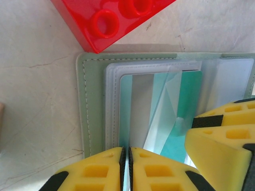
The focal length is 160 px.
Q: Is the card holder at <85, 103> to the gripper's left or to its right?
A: I'd say left.
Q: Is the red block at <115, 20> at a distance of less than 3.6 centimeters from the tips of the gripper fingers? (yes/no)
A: No.
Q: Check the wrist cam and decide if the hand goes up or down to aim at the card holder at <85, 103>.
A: Up, as the camera sees it.
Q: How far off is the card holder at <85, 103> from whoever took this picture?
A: Somewhere near 8.4 centimeters.
